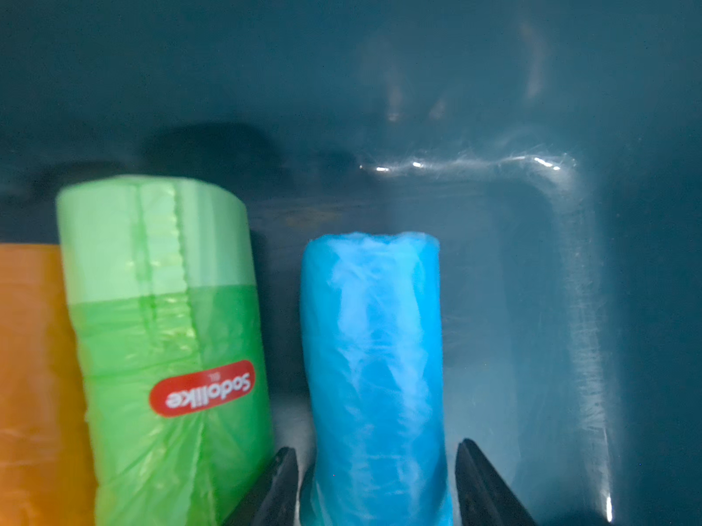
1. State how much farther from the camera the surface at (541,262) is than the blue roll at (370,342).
5.5 centimeters more distance.
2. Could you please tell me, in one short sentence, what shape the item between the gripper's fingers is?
It is roughly a cylinder.
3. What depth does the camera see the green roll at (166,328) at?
Roughly 7.2 centimeters.
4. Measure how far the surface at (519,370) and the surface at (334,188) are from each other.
Around 11.4 centimeters, point to point.
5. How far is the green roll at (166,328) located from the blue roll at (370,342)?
Roughly 4.9 centimeters in a straight line.
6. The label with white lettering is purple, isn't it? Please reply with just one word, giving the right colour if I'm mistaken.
Red
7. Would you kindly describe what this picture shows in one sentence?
A gripper's dark fingers are on either side of a blue plastic roll in a dark teal container, with a green roll and part of an orange one to the left.
